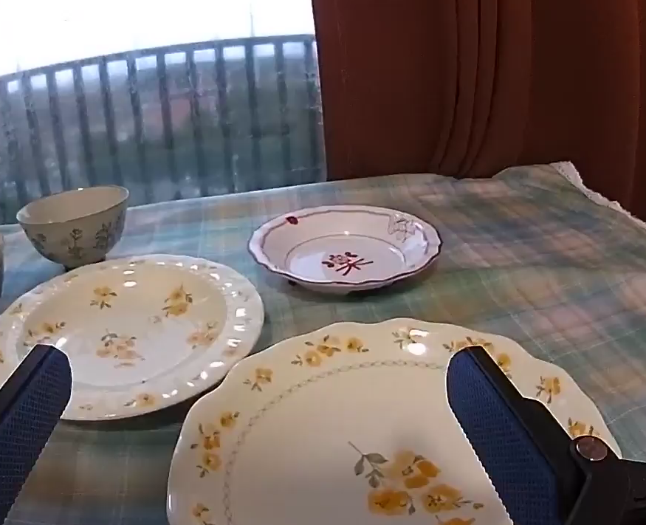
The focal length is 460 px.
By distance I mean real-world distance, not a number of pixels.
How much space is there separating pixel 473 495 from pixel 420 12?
1.832 feet

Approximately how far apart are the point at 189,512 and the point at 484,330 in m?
0.248

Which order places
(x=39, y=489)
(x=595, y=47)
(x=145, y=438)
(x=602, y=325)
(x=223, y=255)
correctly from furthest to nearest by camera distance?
(x=595, y=47) → (x=223, y=255) → (x=602, y=325) → (x=145, y=438) → (x=39, y=489)

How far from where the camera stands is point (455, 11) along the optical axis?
0.496 meters

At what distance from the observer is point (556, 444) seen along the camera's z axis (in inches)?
2.84

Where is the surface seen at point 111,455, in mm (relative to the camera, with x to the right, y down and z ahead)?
(-115, 112, 221)

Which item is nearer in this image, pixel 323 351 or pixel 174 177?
pixel 323 351

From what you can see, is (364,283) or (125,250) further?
(125,250)

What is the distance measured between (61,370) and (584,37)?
2.423ft

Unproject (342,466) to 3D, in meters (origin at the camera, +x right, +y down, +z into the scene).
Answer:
(0.012, 0.103, 0.215)

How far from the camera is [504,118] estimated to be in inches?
23.44

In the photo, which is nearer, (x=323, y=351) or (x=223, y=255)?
(x=323, y=351)

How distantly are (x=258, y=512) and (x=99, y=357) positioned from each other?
17.4 centimetres

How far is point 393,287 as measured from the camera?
0.392 meters

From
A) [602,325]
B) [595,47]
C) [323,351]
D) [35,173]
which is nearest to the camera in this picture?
[323,351]

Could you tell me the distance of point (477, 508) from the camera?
186 millimetres

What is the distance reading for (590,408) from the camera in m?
0.201

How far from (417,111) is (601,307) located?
0.377m

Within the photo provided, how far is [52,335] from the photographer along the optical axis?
0.981 ft

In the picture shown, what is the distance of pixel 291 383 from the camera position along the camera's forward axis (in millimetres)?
256

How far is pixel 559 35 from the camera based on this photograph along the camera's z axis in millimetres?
552

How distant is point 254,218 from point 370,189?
0.549 ft

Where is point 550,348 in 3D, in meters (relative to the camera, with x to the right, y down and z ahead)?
(0.168, 0.065, 0.303)
